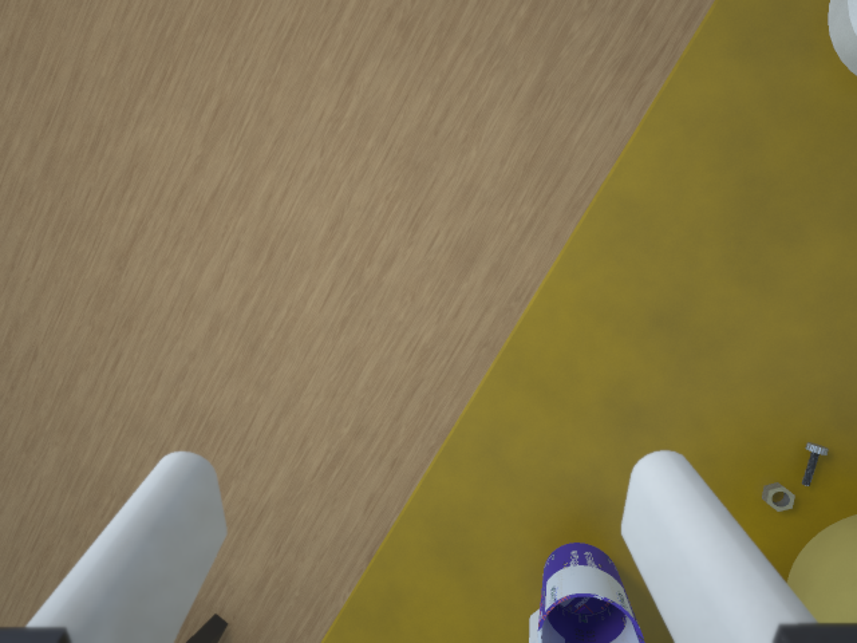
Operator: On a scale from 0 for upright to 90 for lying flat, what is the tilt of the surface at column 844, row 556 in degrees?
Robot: 11
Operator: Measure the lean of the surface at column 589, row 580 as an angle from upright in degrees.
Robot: 3
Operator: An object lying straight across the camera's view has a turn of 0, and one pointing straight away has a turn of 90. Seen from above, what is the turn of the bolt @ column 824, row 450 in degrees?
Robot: 77
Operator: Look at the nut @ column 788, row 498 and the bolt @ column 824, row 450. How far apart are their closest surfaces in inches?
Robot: 0.3
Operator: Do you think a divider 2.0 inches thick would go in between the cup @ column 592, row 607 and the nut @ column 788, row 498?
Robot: Yes
